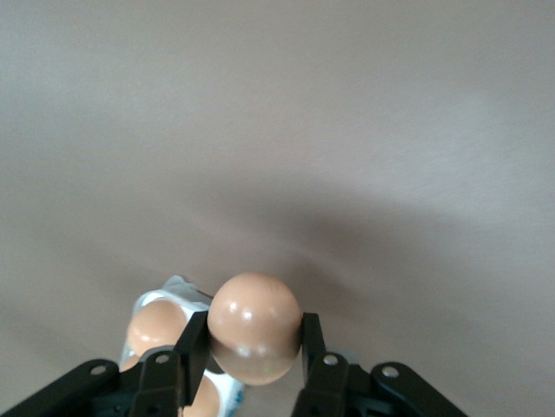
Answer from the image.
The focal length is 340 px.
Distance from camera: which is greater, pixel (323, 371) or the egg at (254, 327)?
The egg at (254, 327)
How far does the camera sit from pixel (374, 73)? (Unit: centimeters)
About 23.9 centimeters
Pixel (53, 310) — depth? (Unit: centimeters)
About 35.4 centimeters
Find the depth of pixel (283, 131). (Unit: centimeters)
About 26.3 centimeters
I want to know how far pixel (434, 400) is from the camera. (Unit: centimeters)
About 9.5 centimeters
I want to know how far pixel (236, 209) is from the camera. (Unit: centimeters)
About 27.9 centimeters
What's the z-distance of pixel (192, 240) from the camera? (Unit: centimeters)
About 29.4 centimeters
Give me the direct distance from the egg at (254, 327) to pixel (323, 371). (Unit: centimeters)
About 4.4 centimeters
